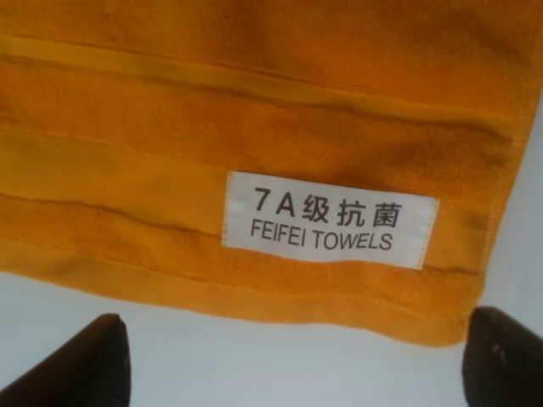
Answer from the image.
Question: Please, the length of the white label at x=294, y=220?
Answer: Best guess, 8.0 cm.

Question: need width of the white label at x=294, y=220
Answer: Looks like 3.0 cm.

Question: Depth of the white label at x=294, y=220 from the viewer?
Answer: Maybe 19.9 cm.

